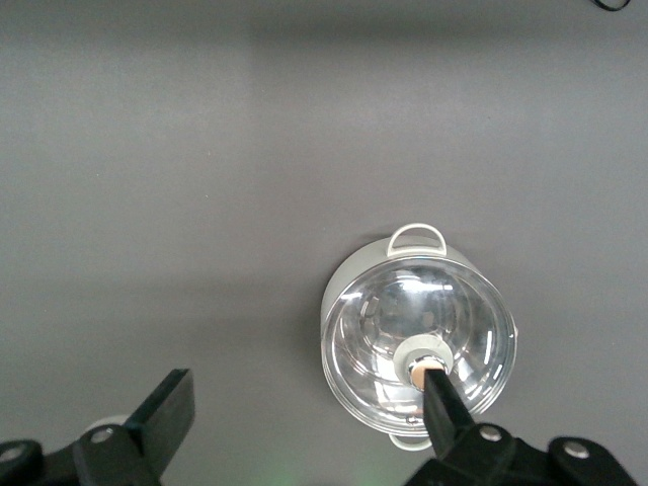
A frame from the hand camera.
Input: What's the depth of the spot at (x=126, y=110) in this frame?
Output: 55.5 centimeters
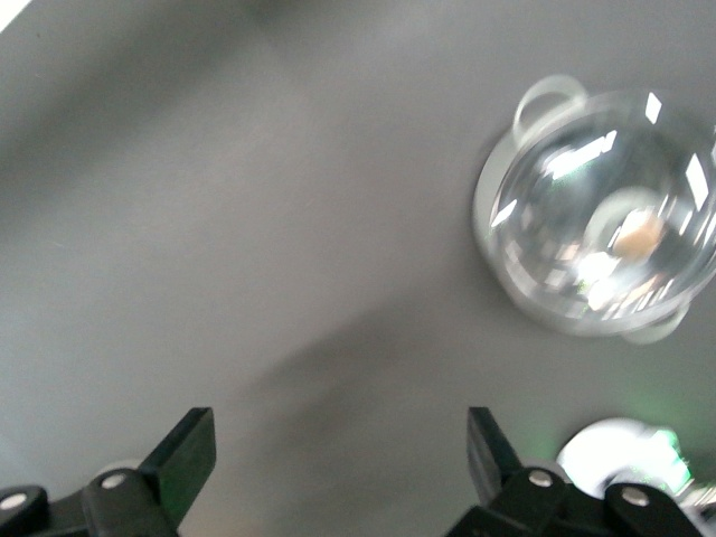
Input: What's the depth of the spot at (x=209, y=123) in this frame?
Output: 57.2 centimeters
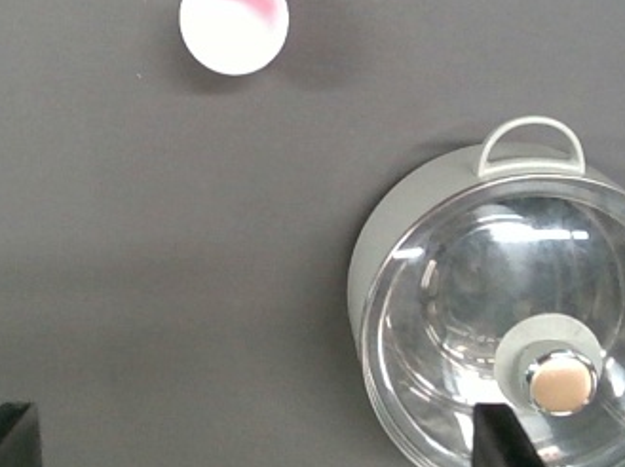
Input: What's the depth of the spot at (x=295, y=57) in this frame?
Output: 58.8 centimeters
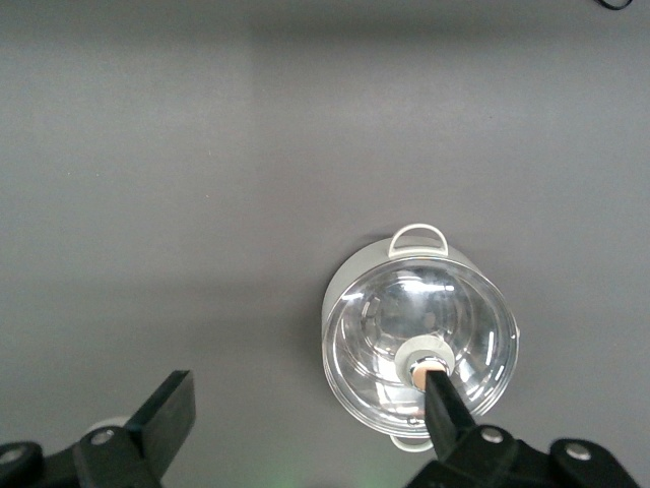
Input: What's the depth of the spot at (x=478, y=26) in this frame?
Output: 52.6 centimeters
